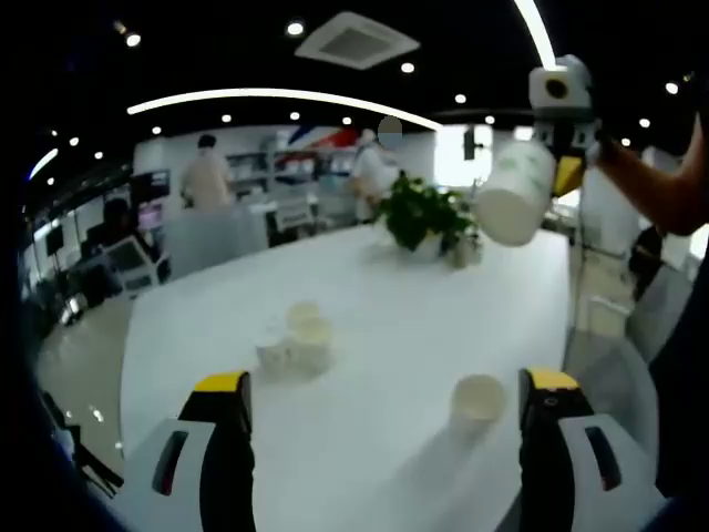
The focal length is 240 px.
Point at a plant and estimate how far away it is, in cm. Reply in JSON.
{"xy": [419, 211], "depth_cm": 74.7}
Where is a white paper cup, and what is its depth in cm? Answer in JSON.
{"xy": [479, 399], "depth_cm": 23.8}
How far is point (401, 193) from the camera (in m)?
0.809
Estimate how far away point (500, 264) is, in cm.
87.6
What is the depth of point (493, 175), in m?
0.155
